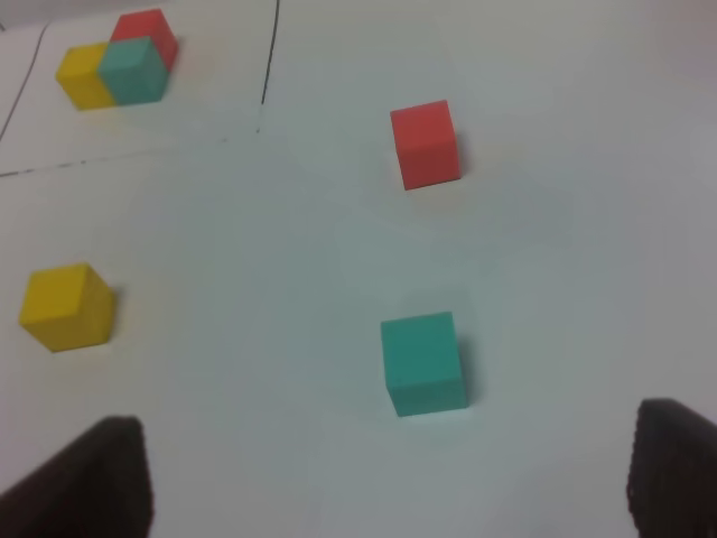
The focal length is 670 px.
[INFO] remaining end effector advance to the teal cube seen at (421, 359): 20.8 centimetres
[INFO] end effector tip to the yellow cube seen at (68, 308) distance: 34.2 centimetres
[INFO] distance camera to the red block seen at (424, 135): 45.1 centimetres
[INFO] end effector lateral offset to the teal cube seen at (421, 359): right: 3.0 centimetres
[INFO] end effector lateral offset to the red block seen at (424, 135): right: 4.2 centimetres
